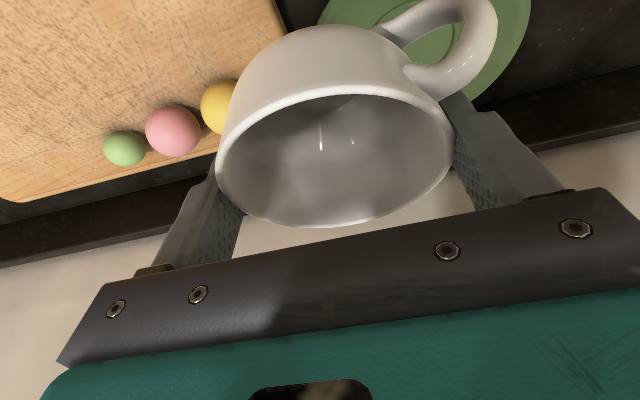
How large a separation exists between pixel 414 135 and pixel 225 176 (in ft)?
0.269

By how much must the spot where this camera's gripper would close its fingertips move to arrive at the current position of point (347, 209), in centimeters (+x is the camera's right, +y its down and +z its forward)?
(0.7, 3.4, 1.2)

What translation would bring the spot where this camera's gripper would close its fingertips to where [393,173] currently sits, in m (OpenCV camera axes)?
(0.028, 0.017, 0.005)

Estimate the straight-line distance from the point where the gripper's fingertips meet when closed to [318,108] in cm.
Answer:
2.5

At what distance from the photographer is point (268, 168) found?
15.7 centimetres

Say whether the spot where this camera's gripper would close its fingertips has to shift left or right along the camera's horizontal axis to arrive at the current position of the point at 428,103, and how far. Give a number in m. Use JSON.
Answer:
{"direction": "right", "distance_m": 0.025}

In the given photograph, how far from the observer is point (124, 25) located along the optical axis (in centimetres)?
17.0

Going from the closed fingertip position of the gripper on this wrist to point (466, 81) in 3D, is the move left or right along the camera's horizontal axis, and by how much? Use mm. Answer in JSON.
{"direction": "right", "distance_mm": 36}

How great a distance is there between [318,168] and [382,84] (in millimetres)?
85

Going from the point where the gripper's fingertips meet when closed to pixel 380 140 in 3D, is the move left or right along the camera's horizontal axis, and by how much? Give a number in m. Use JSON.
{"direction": "right", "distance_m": 0.023}

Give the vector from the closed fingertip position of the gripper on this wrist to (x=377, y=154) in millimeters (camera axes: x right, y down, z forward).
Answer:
(22, 7, 14)

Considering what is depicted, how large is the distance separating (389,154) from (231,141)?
8.5cm

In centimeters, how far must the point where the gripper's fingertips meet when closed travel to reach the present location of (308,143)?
2.4

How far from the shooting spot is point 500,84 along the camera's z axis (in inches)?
9.81

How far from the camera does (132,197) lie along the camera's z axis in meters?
0.326

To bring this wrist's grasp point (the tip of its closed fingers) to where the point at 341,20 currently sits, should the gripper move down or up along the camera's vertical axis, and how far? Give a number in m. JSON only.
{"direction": "up", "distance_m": 0.069}

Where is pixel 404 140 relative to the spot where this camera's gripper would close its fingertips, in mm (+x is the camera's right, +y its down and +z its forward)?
(32, 2, 0)

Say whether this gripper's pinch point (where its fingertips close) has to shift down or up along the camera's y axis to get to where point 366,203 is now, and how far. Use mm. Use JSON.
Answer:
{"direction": "down", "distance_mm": 31}

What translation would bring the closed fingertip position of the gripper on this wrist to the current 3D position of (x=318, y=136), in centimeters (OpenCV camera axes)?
(-0.7, -0.4, 2.1)

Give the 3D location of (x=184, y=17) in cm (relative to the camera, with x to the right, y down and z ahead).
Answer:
(-7.1, -9.5, 16.9)
